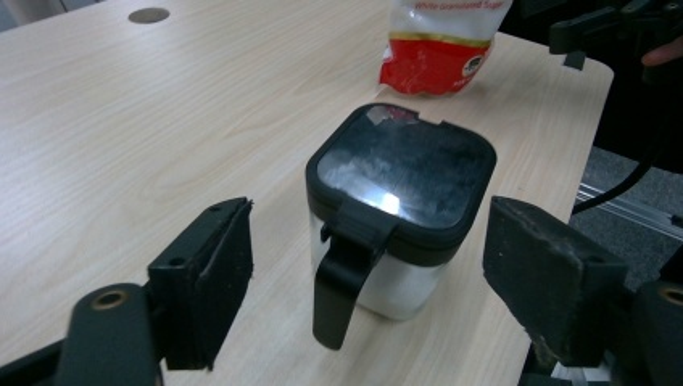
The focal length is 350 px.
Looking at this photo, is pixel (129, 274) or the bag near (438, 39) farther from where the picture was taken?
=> bag near (438, 39)
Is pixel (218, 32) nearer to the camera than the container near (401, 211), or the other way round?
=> container near (401, 211)
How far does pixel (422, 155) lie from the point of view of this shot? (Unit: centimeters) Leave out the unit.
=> 15.8
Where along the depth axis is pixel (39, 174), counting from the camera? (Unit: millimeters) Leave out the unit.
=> 255
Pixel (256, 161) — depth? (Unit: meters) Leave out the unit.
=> 0.275
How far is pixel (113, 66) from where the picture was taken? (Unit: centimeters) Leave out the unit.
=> 35.3
